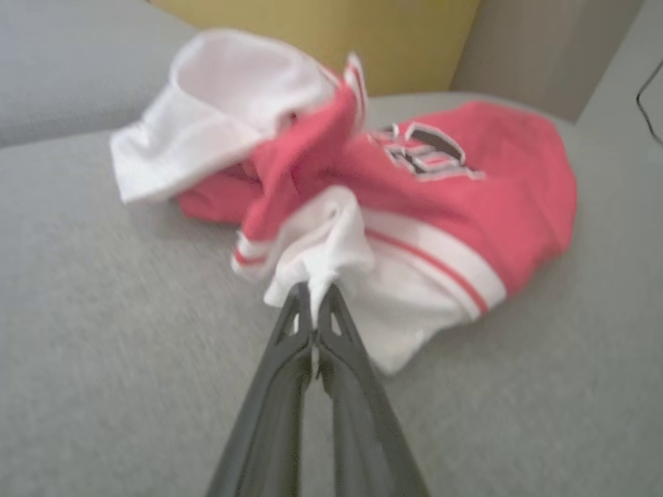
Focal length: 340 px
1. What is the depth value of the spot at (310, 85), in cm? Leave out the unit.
18.7
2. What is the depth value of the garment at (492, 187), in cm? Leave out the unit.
18.3
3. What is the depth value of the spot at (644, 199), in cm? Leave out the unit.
31.6
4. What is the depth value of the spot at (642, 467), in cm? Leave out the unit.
13.7
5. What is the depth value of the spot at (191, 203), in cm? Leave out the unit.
17.3
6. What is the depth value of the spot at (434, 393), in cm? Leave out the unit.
13.8
